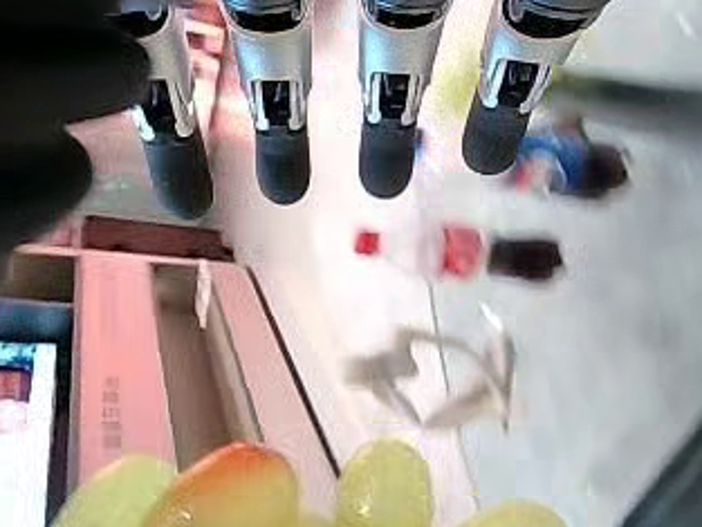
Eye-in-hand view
* **distance from camera to point 555,187:** 610 mm
* **point 664,144 range from camera:** 642 mm
* **point 247,68 depth:** 160 mm
* **nearer to lens (point 597,261 / point 521,30):** point 521,30
* **camera-to-point 420,404 distance:** 758 mm
